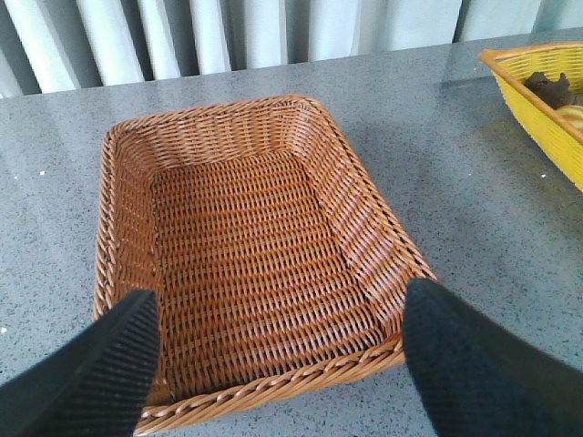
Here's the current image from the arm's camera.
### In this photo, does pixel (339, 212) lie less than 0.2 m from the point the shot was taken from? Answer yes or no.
no

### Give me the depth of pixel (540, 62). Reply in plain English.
Approximately 0.625 m.

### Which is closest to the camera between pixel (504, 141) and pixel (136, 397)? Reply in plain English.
Pixel (136, 397) is nearer.

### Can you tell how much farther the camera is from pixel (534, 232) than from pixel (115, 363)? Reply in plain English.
Around 0.367 m, I think.

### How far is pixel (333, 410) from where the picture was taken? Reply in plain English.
It's roughly 0.327 m from the lens.

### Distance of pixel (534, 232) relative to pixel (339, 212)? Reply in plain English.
0.199 m or so.

